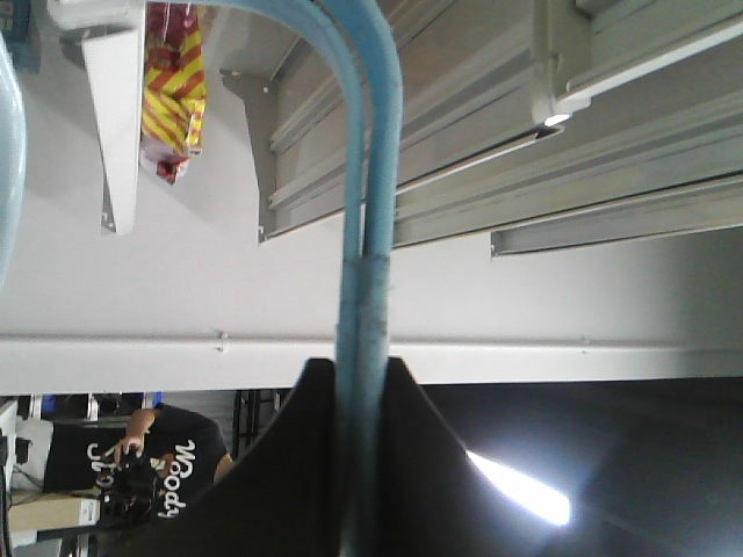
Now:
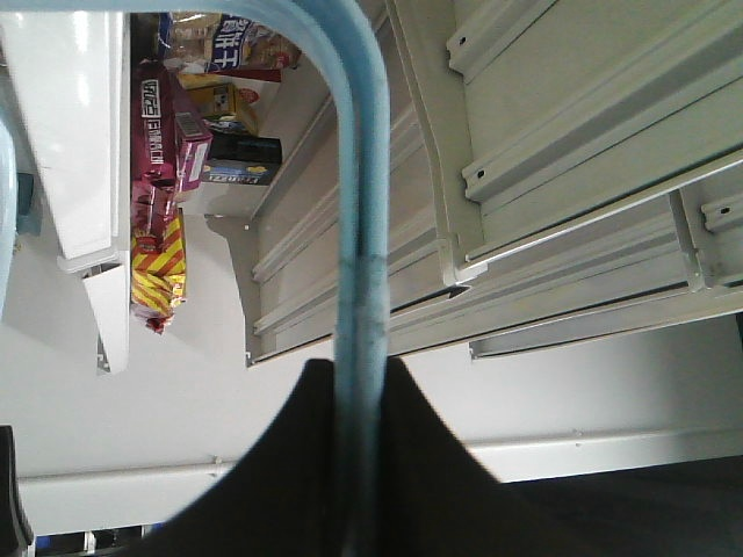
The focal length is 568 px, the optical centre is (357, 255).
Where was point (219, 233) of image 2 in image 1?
[236, 94]
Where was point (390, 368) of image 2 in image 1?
on the gripper
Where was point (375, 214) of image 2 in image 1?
moved
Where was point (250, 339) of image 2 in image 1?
[263, 213]
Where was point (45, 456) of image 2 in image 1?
[47, 313]
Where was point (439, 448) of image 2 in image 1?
on the gripper
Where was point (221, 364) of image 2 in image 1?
[231, 238]
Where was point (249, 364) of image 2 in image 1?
[261, 240]
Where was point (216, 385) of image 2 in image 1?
[225, 259]
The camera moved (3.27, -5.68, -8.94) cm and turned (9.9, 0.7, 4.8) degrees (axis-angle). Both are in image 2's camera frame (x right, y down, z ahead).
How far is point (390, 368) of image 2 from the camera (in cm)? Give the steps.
Match in image 1: it moves with the camera, so can't triangulate
Depth ≈ 11.0 cm
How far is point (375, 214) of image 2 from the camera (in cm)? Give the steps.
Match in image 1: it moved, so can't triangulate
Depth ≈ 9.7 cm
